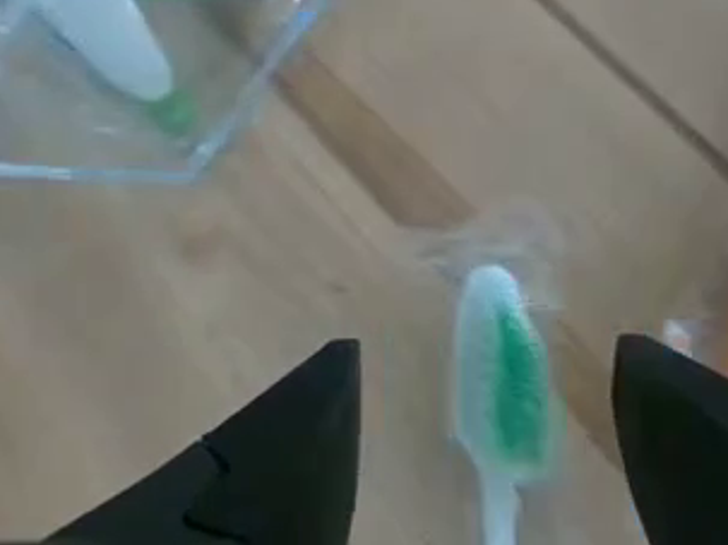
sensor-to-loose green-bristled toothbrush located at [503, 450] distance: 0.129 metres.
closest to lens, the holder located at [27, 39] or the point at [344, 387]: The point at [344, 387].
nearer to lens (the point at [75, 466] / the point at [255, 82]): The point at [255, 82].
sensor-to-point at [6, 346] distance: 0.178 metres.
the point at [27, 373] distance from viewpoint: 0.175 metres.
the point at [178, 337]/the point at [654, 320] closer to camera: The point at [654, 320].
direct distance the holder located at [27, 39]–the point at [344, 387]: 0.120 metres.
